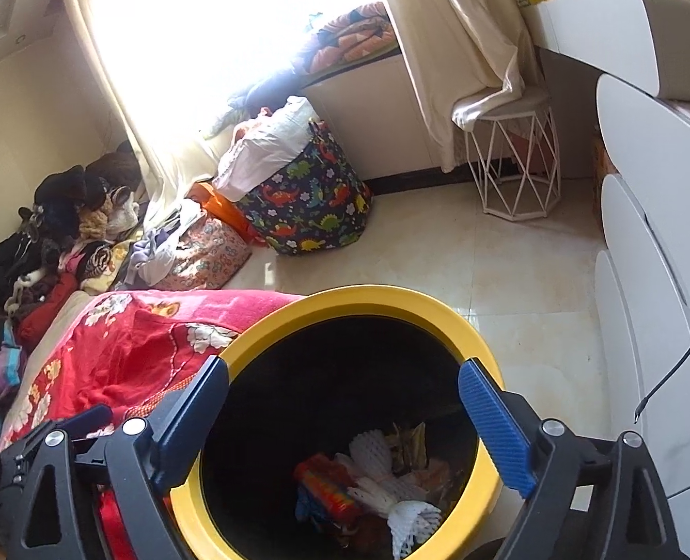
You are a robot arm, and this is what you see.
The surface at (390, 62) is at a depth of 1054 millimetres.
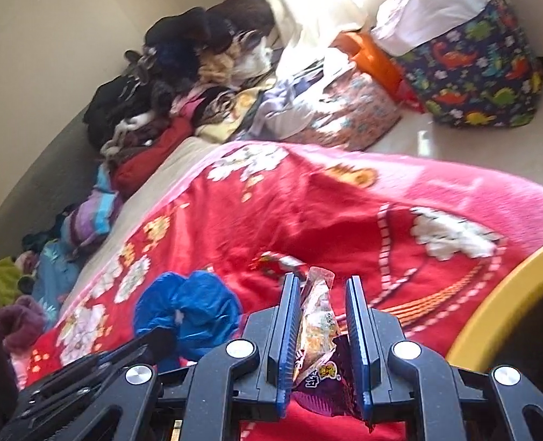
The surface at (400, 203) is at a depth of 284 millimetres.
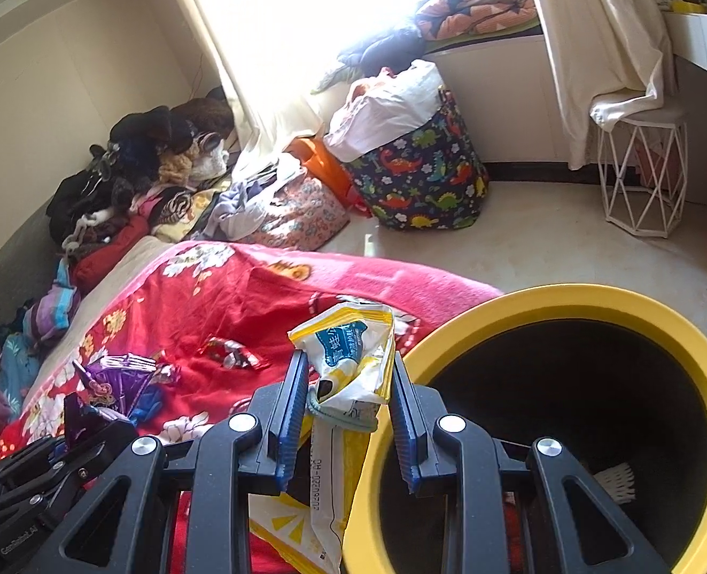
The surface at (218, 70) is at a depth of 1518 millimetres.
